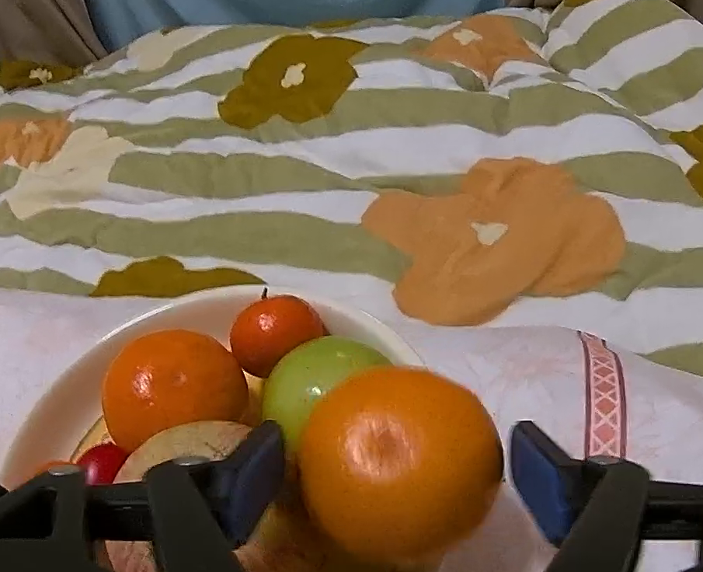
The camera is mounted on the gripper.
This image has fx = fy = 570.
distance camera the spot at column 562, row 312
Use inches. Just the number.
20.2

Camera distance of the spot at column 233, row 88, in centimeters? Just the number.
94.4

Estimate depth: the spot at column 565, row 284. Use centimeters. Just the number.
52.9

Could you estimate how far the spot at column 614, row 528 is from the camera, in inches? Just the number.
2.7

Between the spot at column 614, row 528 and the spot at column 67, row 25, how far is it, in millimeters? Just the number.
1707

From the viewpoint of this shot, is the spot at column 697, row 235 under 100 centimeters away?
Yes

